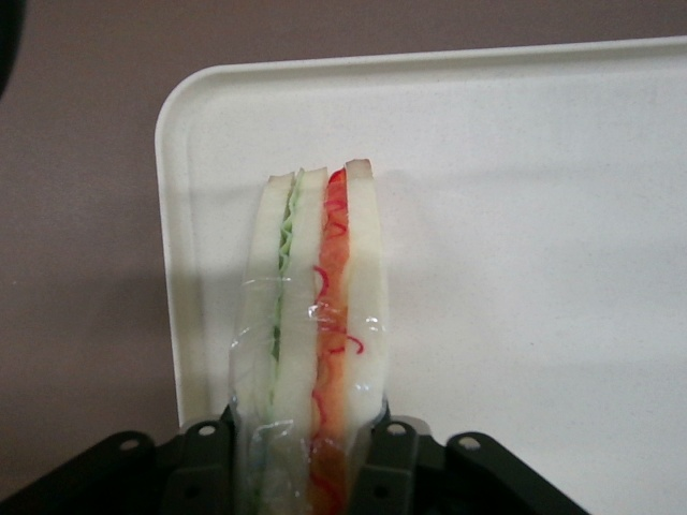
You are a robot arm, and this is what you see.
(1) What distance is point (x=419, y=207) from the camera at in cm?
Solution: 20.1 centimeters
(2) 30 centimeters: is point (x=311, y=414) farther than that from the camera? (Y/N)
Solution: N
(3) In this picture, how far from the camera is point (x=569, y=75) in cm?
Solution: 19.4 centimeters
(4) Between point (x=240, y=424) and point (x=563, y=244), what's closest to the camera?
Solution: point (x=240, y=424)
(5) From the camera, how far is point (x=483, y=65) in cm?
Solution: 19.4 centimeters
